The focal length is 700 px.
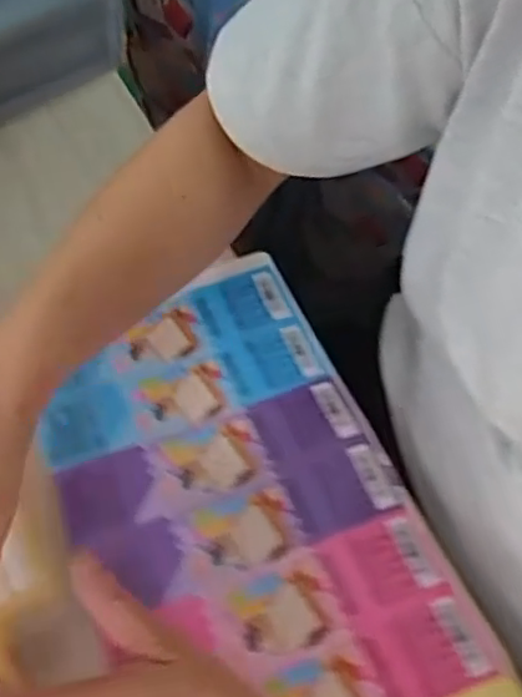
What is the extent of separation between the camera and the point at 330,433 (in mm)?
416

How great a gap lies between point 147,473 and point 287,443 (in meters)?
0.079

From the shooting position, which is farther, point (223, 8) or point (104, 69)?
point (223, 8)

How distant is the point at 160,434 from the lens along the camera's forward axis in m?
0.399

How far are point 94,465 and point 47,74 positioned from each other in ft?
0.922

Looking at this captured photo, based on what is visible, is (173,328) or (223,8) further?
(223,8)

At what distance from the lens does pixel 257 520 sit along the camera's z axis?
1.270 ft

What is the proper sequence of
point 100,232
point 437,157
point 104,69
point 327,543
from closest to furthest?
point 437,157 < point 100,232 < point 327,543 < point 104,69

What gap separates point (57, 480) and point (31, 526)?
0.026 meters

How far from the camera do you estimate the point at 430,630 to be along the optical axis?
377 millimetres

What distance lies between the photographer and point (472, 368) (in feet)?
1.053

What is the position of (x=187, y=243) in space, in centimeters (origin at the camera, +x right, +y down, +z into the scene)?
(-4.0, -5.6, 36.6)

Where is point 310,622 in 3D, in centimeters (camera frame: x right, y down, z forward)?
(2.0, 12.9, 37.0)

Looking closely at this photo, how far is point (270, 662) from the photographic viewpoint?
1.182 ft

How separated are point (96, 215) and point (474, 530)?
251 mm

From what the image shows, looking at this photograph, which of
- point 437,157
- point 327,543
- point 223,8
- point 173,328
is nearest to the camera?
point 437,157

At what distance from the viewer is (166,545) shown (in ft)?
1.223

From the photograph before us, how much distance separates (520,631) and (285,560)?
0.118 meters

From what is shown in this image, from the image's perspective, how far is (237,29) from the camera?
12.94 inches

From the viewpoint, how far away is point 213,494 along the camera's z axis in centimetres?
39.0

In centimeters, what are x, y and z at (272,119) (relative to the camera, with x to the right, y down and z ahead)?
(0.5, -10.4, 31.2)

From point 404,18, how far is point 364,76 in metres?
0.042

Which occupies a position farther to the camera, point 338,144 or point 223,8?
point 223,8
